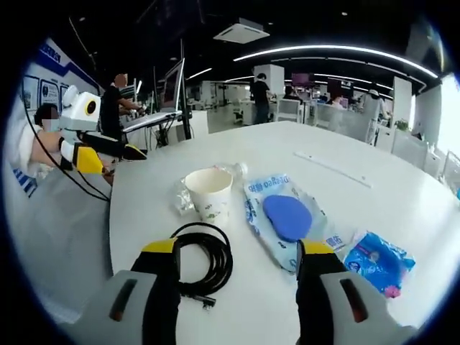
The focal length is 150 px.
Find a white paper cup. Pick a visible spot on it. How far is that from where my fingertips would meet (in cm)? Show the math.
Where the fingertips would meet: at (249, 236), depth ≈ 12.8 cm
White paper cup: at (208, 185), depth ≈ 24.8 cm
Forward = object depth - fingertip depth = 24.8 - 12.8 = 12.0 cm
Right of the fingertips ≈ -5.8 cm
Down from the fingertips ≈ -3.9 cm
Straight-line distance = sqrt(forward^2 + right^2 + down^2) = sqrt(12.0^2 + (-5.8)^2 + (-3.9)^2) = 13.9 cm
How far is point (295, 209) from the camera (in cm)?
24.8
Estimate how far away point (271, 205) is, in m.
0.262
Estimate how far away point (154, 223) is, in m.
0.240
